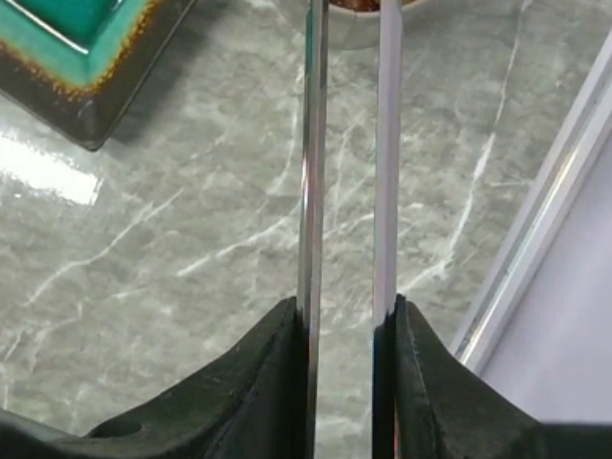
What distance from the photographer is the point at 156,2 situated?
371 millimetres

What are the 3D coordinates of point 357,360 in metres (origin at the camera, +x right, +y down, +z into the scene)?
(0.036, 0.092, 0.434)

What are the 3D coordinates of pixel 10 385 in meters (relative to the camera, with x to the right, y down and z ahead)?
(-0.202, 0.107, 0.444)

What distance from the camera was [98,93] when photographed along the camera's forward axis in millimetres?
383

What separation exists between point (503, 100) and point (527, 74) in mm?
22

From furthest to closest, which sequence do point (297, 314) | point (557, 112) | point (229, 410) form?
1. point (557, 112)
2. point (297, 314)
3. point (229, 410)

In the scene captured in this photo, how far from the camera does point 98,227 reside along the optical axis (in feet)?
1.377

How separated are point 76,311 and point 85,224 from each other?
6.0 cm

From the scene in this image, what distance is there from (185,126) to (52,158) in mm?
87

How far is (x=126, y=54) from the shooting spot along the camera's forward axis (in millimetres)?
378

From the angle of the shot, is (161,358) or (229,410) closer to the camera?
(229,410)

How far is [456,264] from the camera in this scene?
1.372ft

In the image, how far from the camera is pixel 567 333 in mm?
423

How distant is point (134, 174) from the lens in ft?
1.352

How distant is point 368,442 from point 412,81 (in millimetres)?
256

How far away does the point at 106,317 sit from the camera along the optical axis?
0.432m

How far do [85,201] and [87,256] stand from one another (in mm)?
37

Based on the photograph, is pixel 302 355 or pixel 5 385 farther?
pixel 5 385

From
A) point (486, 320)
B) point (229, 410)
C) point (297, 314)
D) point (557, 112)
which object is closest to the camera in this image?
point (229, 410)

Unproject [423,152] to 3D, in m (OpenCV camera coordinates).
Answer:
(0.077, -0.051, 0.403)

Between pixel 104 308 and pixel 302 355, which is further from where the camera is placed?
pixel 104 308

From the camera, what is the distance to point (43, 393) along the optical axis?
17.50 inches

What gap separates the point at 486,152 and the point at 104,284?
10.57 inches
